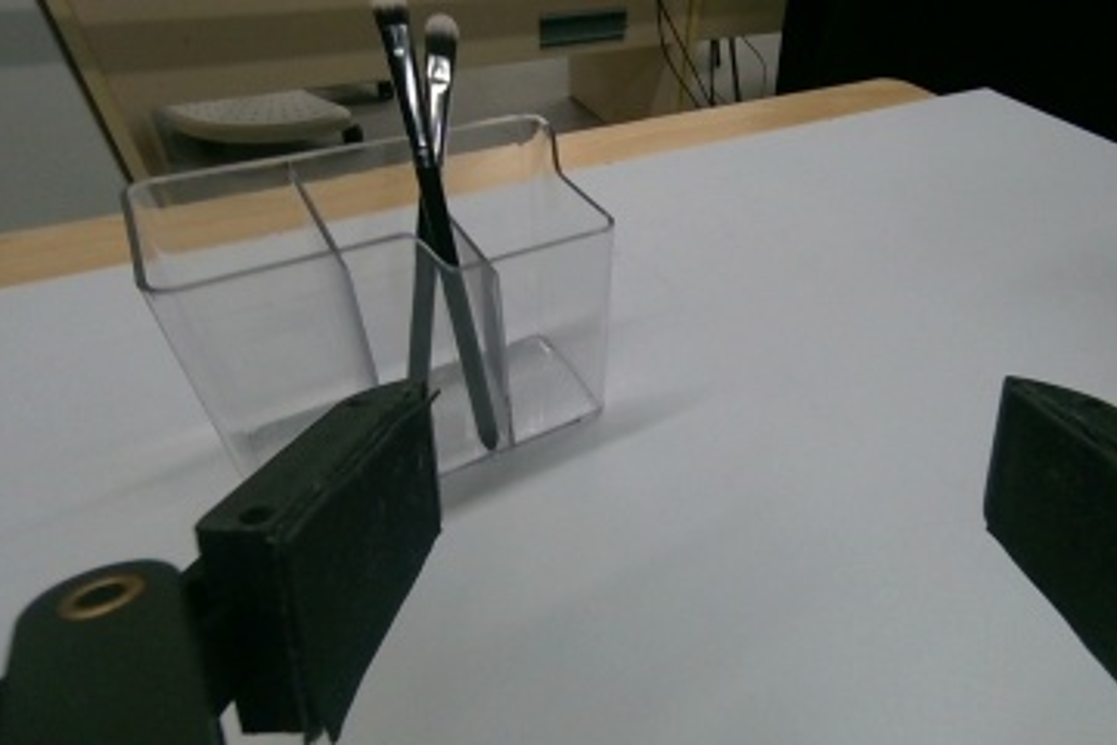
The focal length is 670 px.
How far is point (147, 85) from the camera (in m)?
1.131
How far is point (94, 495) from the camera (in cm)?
22.8
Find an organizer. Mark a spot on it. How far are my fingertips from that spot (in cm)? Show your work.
Where the fingertips would meet: at (704, 411), depth ≈ 11.2 cm
Organizer: at (305, 349), depth ≈ 18.1 cm
Forward = object depth - fingertip depth = 18.1 - 11.2 = 6.9 cm
Right of the fingertips ≈ -10.1 cm
Down from the fingertips ≈ -1.3 cm
Total distance = √(forward² + right² + down²) = √(6.9² + (-10.1)² + (-1.3)²) = 12.3 cm
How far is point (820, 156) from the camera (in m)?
0.474
